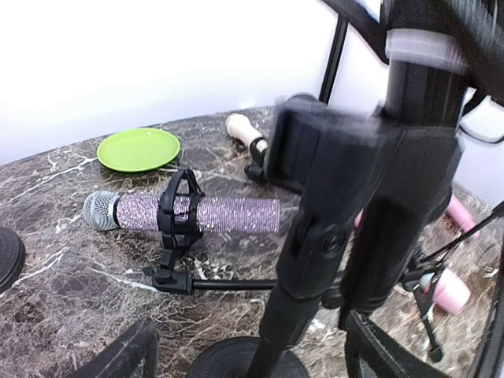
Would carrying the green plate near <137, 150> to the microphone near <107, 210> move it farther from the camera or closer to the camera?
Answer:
Closer
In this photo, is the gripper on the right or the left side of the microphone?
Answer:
Right
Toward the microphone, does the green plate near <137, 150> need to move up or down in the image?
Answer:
Down
